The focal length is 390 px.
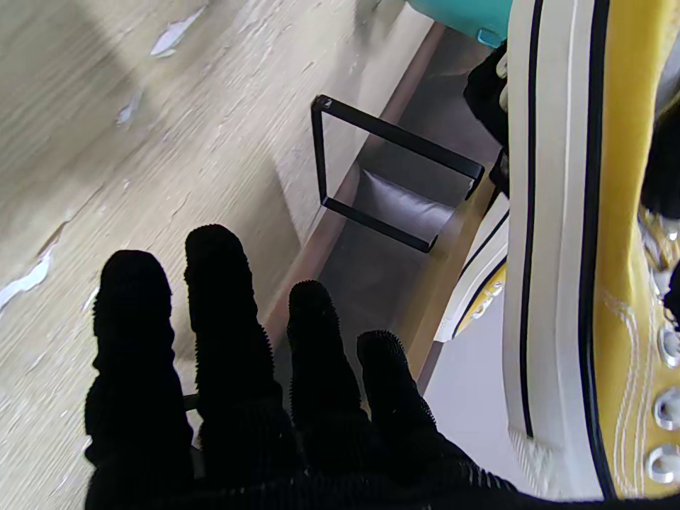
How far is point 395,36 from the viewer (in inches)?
19.18

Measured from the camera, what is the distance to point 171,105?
0.552ft

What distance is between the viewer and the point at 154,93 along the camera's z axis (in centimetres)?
15.6

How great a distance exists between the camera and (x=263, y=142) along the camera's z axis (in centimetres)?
27.5

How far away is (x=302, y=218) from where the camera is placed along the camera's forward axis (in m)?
0.460

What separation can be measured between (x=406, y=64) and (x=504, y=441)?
1.815 feet

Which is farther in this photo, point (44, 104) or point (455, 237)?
point (455, 237)

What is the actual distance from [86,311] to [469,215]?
0.837 ft

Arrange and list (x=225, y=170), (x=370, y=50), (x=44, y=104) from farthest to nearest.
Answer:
(x=370, y=50), (x=225, y=170), (x=44, y=104)

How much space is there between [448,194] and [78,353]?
0.489m

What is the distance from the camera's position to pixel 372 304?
508mm

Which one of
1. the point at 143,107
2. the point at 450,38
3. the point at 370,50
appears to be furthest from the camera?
the point at 450,38

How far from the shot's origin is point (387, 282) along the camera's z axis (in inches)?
20.32

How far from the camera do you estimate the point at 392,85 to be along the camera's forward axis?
1.937 feet

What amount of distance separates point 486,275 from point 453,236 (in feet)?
0.131

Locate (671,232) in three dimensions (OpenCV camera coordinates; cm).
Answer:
(10.7, -0.7, 12.7)

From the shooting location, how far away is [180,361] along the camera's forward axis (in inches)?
11.90

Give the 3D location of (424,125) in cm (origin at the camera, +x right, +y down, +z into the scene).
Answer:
(13.1, -20.3, 60.6)

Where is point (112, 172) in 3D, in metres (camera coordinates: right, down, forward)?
(-0.092, -0.034, 0.154)

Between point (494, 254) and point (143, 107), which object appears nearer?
point (143, 107)

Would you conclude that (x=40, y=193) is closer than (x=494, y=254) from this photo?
Yes

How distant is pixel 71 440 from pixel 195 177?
164 mm

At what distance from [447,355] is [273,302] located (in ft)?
0.750
